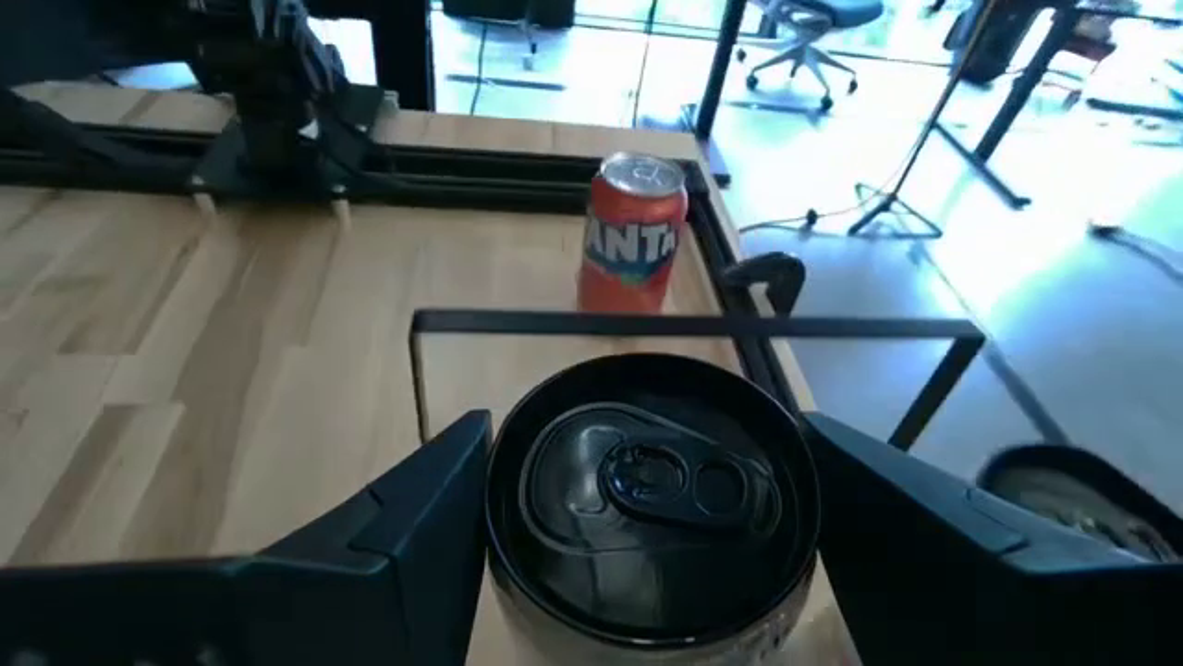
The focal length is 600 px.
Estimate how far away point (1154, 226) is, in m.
2.65
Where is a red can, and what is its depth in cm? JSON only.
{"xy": [638, 184], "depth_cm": 37.6}
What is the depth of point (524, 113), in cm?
256.1
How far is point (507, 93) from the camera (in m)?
2.69
